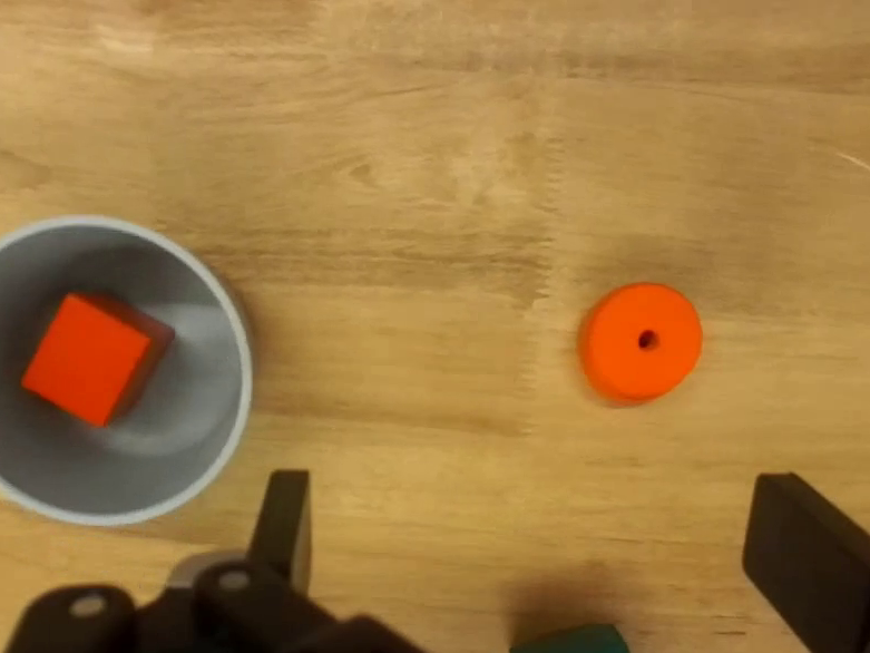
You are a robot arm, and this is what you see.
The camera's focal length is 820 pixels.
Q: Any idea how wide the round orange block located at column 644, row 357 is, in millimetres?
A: 40 mm
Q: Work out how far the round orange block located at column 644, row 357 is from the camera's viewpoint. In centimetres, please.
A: 26.5 cm
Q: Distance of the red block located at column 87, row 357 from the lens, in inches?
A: 9.6 in
